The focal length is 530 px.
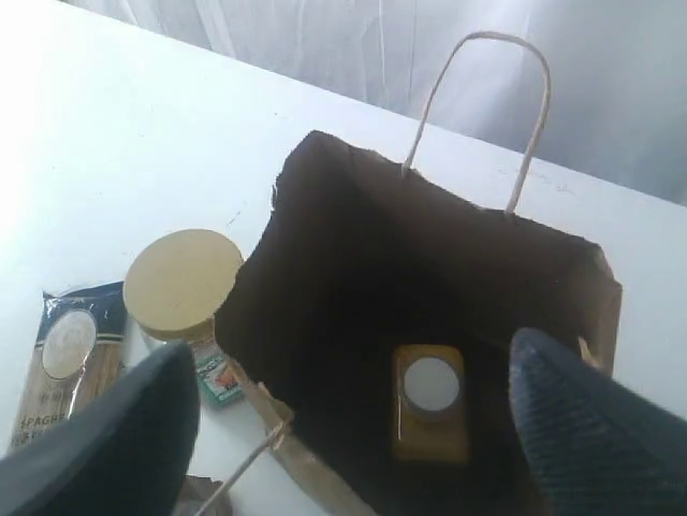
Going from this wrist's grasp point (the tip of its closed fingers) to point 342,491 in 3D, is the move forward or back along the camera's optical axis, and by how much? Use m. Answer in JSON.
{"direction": "forward", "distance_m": 0.119}

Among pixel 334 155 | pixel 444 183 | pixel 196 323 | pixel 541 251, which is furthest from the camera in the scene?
pixel 444 183

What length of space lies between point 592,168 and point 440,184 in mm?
247

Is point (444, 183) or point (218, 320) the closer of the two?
point (218, 320)

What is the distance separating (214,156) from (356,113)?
0.21m

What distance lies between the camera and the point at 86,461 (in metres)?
0.07

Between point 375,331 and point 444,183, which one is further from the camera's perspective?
point 444,183

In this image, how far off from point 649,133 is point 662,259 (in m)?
0.18

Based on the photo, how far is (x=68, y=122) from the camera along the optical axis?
0.81m

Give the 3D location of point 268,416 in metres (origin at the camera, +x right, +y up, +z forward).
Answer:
(-0.037, -0.092, 0.270)

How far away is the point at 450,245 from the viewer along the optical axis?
0.35 meters

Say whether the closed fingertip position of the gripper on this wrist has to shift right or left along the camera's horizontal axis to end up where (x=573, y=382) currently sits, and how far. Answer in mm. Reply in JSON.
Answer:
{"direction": "right", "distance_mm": 38}

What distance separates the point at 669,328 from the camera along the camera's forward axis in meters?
0.54

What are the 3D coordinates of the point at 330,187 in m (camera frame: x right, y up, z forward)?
(-0.008, 0.032, 0.358)

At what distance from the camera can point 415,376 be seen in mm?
353

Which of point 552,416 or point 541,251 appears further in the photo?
point 541,251

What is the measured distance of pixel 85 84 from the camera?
2.830ft

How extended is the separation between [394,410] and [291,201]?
0.16 metres

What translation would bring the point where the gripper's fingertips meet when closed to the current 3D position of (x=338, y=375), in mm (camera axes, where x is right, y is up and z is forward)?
(-5, -91, 352)

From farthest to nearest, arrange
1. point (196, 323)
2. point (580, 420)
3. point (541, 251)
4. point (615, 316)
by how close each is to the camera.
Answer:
point (196, 323)
point (541, 251)
point (615, 316)
point (580, 420)

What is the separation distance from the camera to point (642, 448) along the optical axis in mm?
71

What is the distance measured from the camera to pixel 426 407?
34.0 centimetres

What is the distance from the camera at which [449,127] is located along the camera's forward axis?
0.85 meters

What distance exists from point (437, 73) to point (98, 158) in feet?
1.68

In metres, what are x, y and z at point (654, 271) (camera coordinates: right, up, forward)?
(0.339, -0.039, 0.581)

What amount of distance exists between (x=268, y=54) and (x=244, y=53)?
0.218ft

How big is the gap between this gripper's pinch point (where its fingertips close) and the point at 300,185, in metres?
0.23
